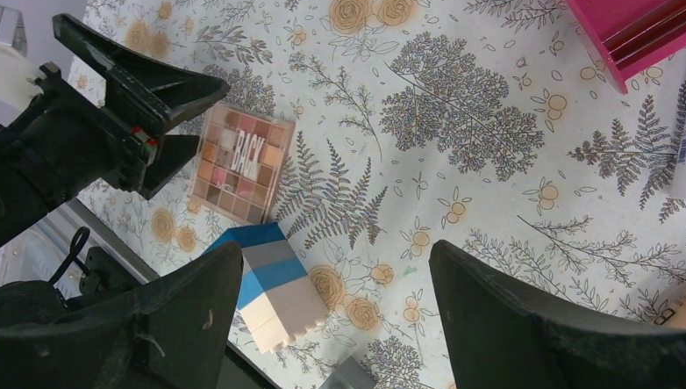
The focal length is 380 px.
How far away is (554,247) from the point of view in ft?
0.837

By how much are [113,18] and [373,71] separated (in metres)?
0.363

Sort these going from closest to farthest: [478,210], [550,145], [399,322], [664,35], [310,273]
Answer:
[664,35] < [550,145] < [478,210] < [399,322] < [310,273]

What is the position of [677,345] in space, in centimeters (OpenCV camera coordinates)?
(3.8, 1.7, 4.3)

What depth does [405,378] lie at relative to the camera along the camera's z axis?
0.302 metres

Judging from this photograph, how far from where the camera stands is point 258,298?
286 millimetres

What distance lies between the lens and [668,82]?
22.8cm

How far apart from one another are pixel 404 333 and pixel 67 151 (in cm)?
28.1

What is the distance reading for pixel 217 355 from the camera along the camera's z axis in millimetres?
117

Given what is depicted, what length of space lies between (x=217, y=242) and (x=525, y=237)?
229mm

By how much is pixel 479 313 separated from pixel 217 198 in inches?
13.26

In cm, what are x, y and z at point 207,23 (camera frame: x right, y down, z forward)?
(-14.1, -17.8, 39.3)

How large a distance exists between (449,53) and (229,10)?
229 millimetres

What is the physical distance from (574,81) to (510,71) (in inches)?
1.59

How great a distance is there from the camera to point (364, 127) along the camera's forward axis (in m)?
0.316

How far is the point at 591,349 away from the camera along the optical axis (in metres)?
0.054

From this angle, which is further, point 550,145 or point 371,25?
point 371,25

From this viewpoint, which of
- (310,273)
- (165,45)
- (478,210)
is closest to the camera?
(478,210)

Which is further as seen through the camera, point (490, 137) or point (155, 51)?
point (155, 51)

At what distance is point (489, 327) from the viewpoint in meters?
0.091

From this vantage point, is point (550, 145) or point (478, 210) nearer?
point (550, 145)

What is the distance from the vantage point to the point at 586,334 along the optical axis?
0.057 metres

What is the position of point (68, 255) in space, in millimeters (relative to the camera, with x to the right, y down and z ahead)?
(-357, 80, 482)
